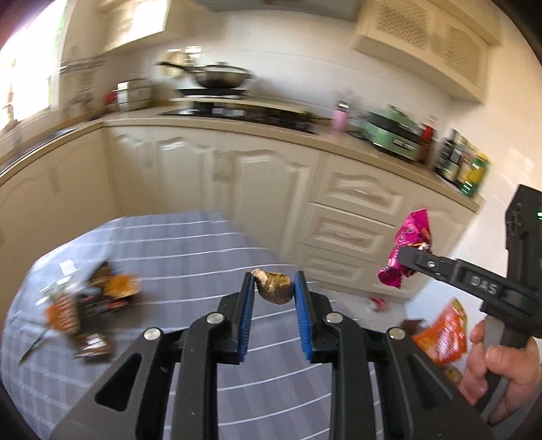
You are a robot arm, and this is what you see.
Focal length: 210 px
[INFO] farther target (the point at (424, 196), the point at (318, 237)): The point at (318, 237)
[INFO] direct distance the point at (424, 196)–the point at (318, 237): 20.2 in
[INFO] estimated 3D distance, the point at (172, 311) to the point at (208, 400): 8.2 in
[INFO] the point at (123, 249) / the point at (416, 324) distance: 49.1 in
